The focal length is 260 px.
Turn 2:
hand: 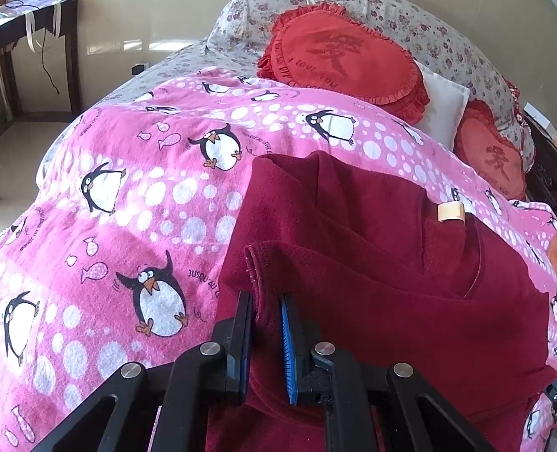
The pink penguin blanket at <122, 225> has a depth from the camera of 6.7 in.
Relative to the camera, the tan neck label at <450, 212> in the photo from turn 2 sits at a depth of 7.7 in.
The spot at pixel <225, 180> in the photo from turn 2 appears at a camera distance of 7.7 in.
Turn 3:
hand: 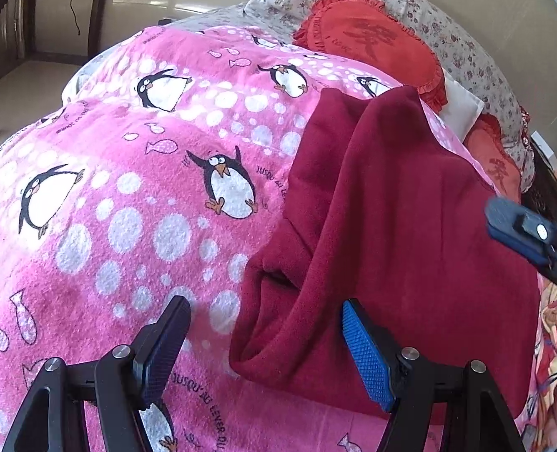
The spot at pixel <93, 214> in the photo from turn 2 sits 7.0 in from the camera.
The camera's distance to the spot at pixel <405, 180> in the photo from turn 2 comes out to 8.2 in.
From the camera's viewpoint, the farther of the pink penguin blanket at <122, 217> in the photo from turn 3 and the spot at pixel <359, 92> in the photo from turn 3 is the spot at pixel <359, 92> in the photo from turn 3.
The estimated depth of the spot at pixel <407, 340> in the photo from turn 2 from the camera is 4.9 in.
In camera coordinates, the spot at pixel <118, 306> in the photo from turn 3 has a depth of 3.8 in.
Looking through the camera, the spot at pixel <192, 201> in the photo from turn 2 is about 7.2 in away.
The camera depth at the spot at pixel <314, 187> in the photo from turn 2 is 6.8 in.
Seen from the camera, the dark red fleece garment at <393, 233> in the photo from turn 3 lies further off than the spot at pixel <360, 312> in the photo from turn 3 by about 1.8 in.
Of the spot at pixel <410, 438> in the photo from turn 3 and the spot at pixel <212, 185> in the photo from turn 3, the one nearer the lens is the spot at pixel <410, 438> in the photo from turn 3.
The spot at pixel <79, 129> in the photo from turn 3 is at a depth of 5.6 in.
